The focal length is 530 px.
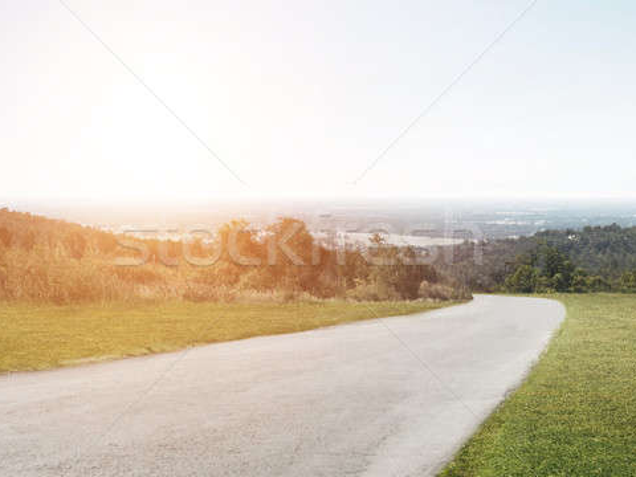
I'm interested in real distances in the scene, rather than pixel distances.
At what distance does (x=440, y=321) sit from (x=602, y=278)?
29100mm

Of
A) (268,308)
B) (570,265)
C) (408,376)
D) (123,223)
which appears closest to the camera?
(408,376)

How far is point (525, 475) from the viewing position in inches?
187

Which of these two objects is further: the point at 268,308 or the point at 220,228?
the point at 220,228

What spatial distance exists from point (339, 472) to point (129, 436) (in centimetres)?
220

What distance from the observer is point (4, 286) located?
13132 millimetres

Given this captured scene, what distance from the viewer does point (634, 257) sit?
39806mm

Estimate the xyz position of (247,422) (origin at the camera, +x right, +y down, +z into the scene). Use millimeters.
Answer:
(-780, 2015, 5814)

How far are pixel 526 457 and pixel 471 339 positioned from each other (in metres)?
6.57

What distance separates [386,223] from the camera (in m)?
26.0

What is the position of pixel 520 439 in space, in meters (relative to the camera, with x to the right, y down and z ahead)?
(2.05, 2.05, 5.50)

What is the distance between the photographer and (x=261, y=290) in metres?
18.1

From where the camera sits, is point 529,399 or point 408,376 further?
point 408,376

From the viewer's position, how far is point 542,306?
2081 cm

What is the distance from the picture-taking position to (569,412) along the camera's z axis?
630 cm

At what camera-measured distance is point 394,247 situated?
22.4m

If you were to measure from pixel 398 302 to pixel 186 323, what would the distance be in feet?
28.5

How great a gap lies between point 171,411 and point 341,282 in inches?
583

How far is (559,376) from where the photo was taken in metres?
7.92

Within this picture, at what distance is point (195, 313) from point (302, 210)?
12.5m

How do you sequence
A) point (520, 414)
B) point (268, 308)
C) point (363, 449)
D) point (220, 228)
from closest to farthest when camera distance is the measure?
1. point (363, 449)
2. point (520, 414)
3. point (268, 308)
4. point (220, 228)

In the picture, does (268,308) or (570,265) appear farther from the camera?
(570,265)

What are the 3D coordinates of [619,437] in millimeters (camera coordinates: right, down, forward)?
(3054, 2024, 5517)
